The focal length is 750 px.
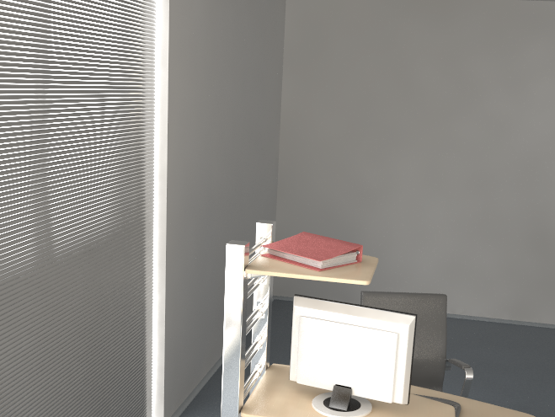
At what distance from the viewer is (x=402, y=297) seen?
414 cm

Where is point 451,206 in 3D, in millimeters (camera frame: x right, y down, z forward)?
(1668, -16, 7112)

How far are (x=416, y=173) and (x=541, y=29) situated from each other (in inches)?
66.5

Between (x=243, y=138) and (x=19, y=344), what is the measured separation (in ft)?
10.7

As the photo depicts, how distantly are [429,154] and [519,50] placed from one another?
3.99 feet

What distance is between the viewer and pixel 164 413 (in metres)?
4.64

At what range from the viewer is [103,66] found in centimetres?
363

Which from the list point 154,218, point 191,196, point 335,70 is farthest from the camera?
point 335,70

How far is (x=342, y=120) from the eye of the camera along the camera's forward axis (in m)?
7.21

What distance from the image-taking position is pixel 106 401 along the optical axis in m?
3.93

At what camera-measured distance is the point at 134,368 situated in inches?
169

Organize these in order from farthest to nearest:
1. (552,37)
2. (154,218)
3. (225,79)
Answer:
(552,37) → (225,79) → (154,218)

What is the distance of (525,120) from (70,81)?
15.6 feet

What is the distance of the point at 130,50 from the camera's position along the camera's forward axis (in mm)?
3948

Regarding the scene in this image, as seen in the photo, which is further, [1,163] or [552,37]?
[552,37]

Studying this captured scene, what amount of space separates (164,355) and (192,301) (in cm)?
56

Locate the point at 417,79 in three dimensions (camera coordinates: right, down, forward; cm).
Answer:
(130, -120, 701)

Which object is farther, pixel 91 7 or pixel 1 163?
pixel 91 7

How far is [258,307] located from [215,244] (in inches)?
88.4

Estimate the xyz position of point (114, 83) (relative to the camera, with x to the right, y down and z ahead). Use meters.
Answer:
(-0.80, -0.62, 3.77)

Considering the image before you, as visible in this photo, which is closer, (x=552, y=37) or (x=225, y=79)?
(x=225, y=79)

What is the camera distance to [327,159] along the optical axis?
7.30 m

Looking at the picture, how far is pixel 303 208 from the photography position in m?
7.43
